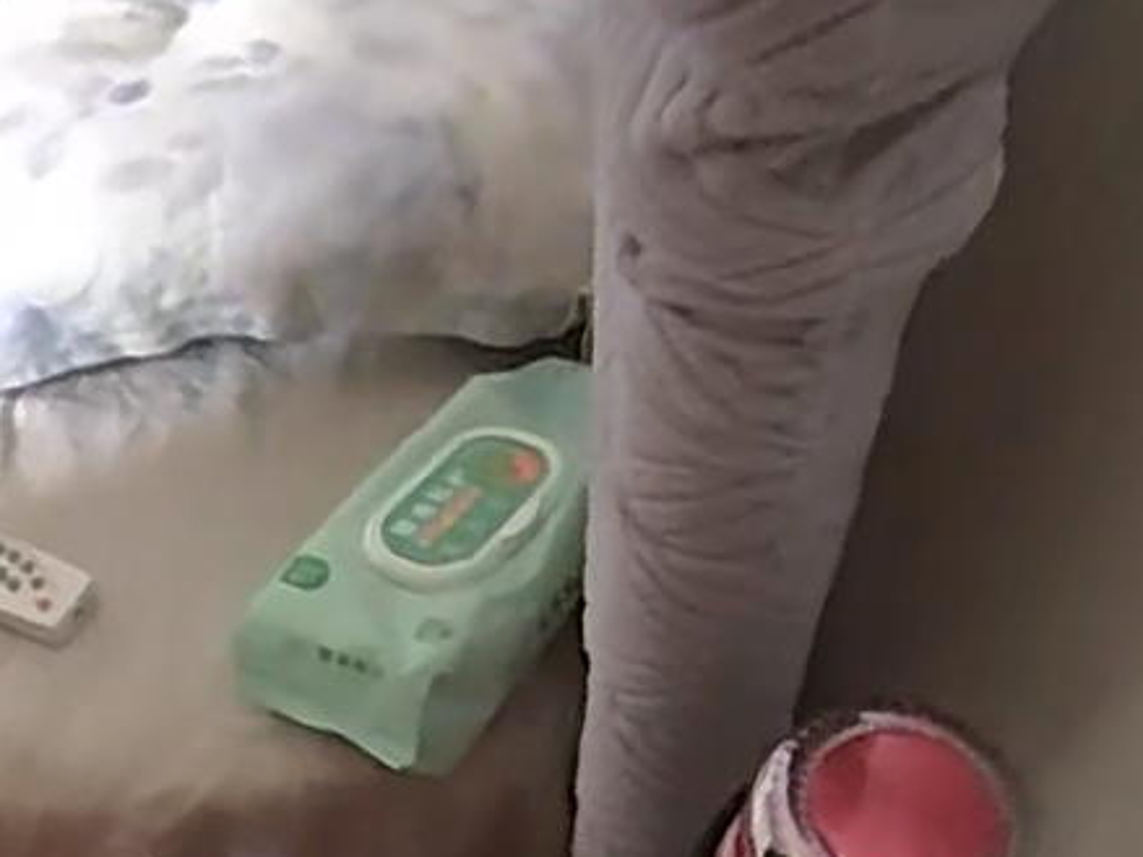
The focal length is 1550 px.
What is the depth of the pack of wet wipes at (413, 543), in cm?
69.0
